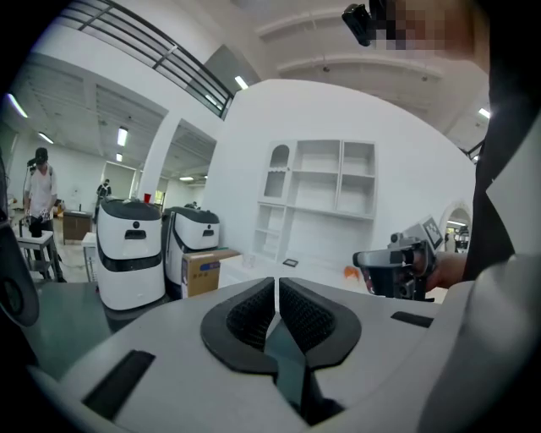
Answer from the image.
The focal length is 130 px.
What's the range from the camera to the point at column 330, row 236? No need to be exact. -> It's roughly 113 cm from the lens.
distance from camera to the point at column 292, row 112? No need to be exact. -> 139 cm, roughly.
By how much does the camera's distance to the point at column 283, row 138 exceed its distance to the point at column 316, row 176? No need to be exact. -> 34 cm farther.
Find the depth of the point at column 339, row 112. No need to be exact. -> Maybe 111 cm.
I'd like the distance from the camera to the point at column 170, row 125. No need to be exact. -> It's roughly 128 cm from the lens.
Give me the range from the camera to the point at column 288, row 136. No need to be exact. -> Looks like 139 cm.
